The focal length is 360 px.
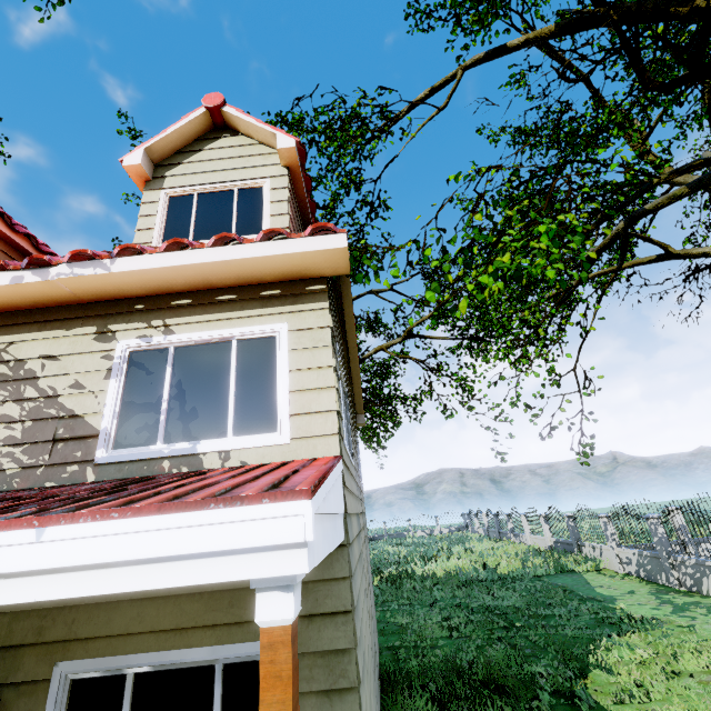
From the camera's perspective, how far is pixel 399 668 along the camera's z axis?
7.98 metres

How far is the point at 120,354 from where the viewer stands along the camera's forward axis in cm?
410

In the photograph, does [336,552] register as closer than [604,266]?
Yes

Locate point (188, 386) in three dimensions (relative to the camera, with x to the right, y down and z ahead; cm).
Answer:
(-187, 34, 397)

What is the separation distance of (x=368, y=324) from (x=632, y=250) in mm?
22651

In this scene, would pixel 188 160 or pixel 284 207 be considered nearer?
pixel 284 207

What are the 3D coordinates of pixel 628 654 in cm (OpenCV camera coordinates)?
(599, 657, 780)

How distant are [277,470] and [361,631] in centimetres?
224

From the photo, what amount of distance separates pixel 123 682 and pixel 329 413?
2772mm

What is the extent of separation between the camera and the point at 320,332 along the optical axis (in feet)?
13.5

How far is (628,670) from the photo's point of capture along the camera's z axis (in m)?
7.15

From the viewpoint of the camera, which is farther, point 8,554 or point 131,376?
point 131,376

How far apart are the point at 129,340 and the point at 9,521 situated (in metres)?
3.04

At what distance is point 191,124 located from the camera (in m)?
5.40

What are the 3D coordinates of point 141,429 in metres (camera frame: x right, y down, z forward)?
(-2.29, 0.79, 3.80)

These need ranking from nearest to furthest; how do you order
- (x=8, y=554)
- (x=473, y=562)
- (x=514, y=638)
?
(x=8, y=554) < (x=514, y=638) < (x=473, y=562)

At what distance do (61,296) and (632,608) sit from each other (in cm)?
1594

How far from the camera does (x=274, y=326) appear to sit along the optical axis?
4156mm

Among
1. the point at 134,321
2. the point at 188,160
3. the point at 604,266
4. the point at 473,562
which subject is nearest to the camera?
the point at 134,321

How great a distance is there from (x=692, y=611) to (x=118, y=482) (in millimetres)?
14848

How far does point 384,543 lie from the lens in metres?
34.5

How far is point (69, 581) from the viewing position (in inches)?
57.9

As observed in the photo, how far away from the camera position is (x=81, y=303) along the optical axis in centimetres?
443
